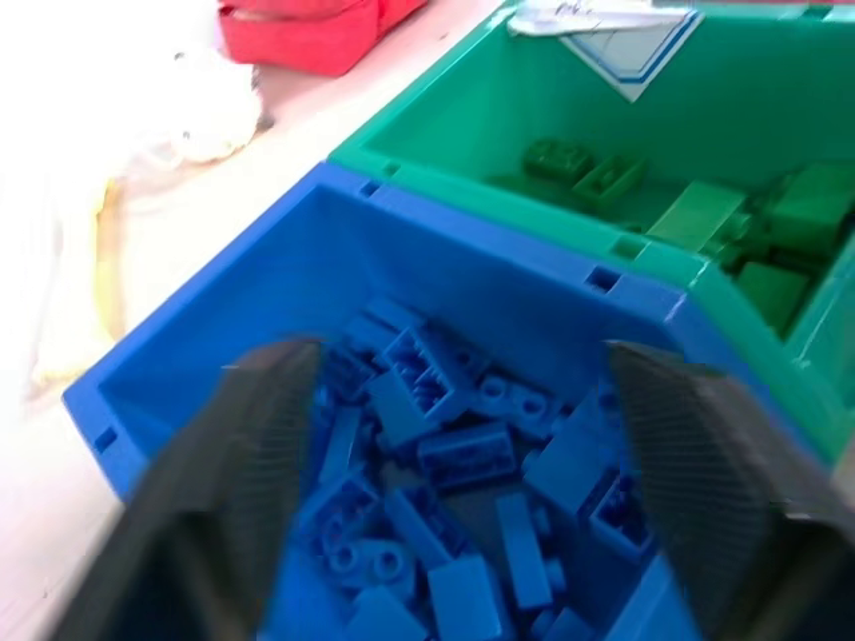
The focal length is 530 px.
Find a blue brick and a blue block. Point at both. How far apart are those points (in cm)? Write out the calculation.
Blue brick: pixel (536, 577), depth ≈ 15.7 cm
Blue block: pixel (470, 454), depth ≈ 19.2 cm
Gap across the image ≈ 3.3 cm
Depth gap = 19.2 − 15.7 = 3.5 cm
Distance = √(gap across the image² + depth gap²) = √(3.3² + 3.5²) = 4.8 cm
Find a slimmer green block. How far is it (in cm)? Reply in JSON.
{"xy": [772, 287], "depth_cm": 19.1}
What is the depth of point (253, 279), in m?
0.199
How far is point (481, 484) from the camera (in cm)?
19.4
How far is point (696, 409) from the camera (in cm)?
7.0
